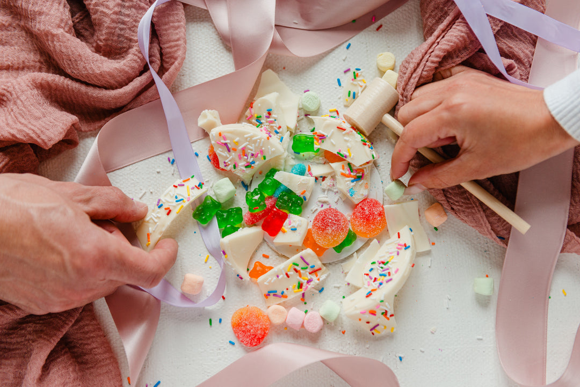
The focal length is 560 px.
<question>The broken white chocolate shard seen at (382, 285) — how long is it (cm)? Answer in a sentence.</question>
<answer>It's 7.5 centimeters long.</answer>
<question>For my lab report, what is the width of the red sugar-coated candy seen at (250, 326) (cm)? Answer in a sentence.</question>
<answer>That'd be about 2.5 centimeters.</answer>
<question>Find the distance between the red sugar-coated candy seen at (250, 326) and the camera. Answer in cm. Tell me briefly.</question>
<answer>Maybe 38.3 centimeters.</answer>
